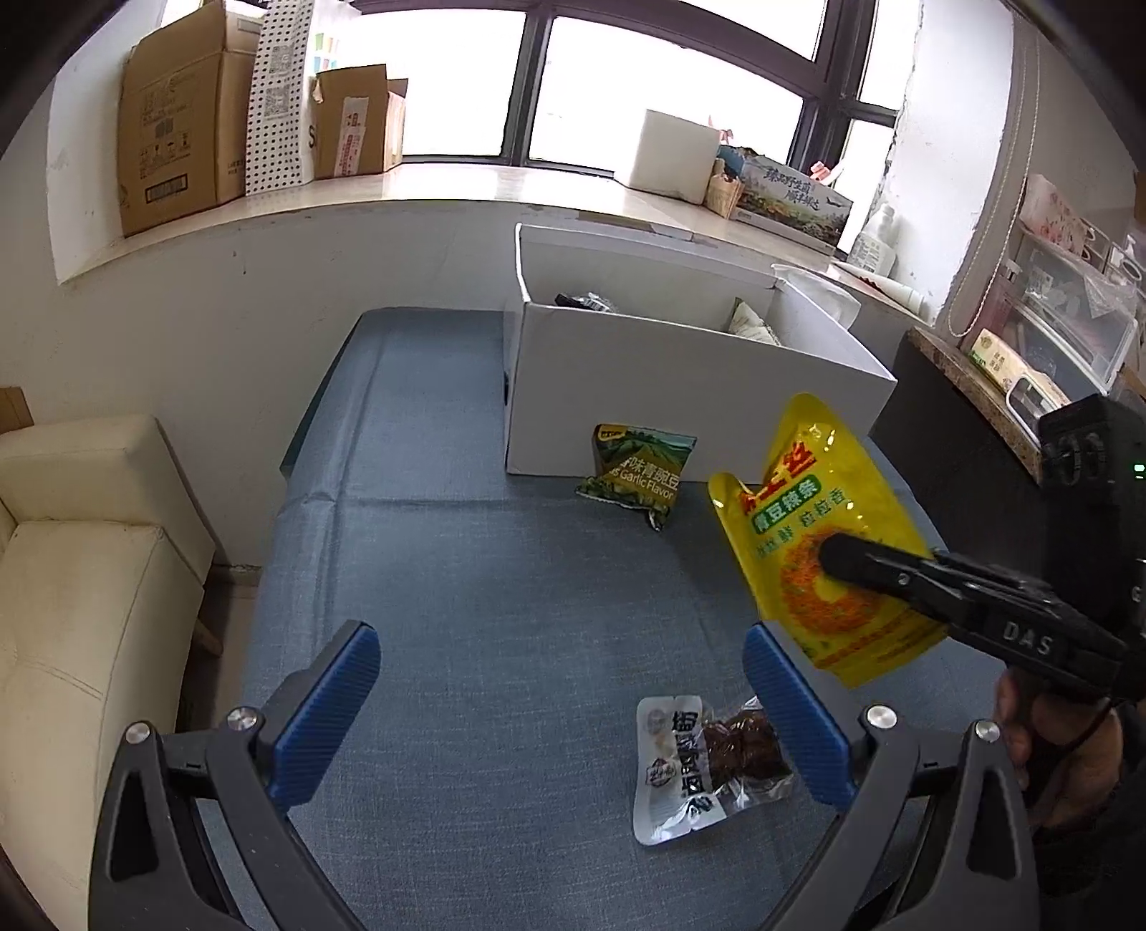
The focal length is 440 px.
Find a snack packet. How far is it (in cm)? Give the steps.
Position in the image: (638, 463)
Endpoints: (595, 455), (678, 485)
Apparent size = √((678 − 595)² + (485 − 455)²) = 88 px
True size ≈ 5.6 cm
Depth = focal length × true size / apparent size = 440 × 5.6 / 88 = 28.0 cm
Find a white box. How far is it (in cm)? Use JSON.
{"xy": [666, 367], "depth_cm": 24.1}
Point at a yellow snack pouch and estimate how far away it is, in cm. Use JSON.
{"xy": [825, 486], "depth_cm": 16.5}
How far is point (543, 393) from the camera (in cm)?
24.6
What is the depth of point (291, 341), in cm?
44.2
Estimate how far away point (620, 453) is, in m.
0.270
